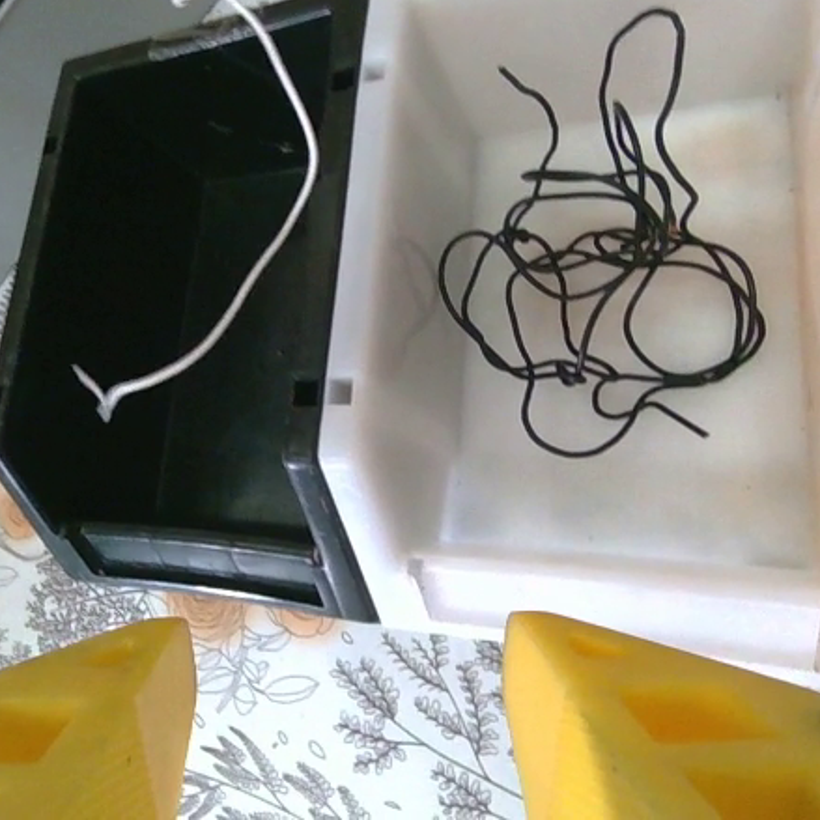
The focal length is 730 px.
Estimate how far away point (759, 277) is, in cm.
21.3
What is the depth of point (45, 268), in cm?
24.0
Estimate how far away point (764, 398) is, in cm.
20.4
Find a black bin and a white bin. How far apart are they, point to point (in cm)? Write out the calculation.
Black bin: at (174, 148), depth ≈ 28.8 cm
White bin: at (764, 544), depth ≈ 19.6 cm
Difference in the image plane ≈ 22.6 cm
Depth difference = 28.8 - 19.6 = 9.2 cm
Total distance = √(difference in the image plane² + depth difference²) = √(22.6² + 9.2²) = 24.4 cm
